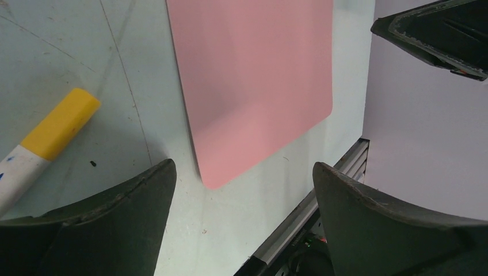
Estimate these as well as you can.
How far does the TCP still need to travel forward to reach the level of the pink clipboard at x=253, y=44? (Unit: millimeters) 93 millimeters
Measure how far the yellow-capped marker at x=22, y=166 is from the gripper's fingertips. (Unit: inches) 3.9 inches
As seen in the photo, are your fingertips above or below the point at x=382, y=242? above
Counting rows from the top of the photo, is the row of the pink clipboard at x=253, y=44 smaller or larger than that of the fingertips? smaller
